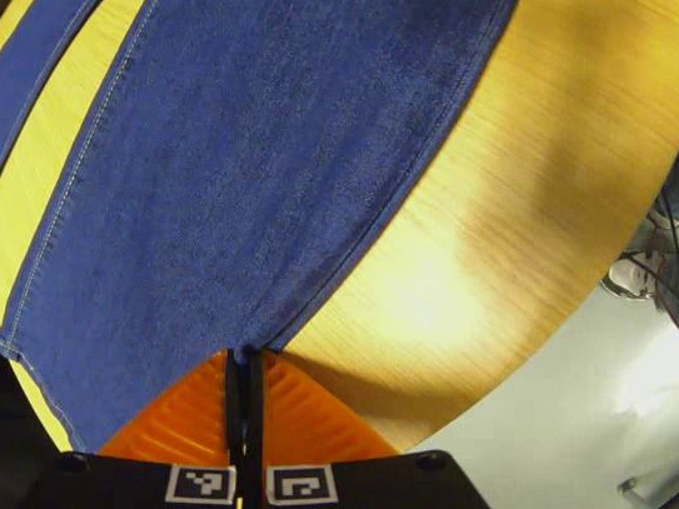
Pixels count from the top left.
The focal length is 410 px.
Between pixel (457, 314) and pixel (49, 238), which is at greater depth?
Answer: pixel (49, 238)
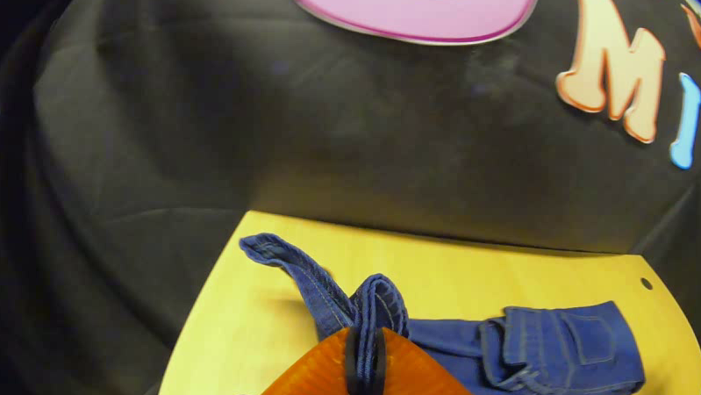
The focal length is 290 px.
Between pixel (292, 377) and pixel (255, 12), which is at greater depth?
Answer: pixel (255, 12)
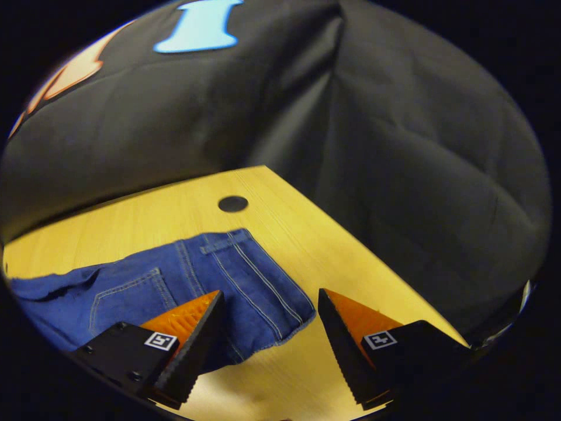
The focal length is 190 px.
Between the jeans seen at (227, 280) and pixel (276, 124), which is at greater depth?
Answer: pixel (276, 124)
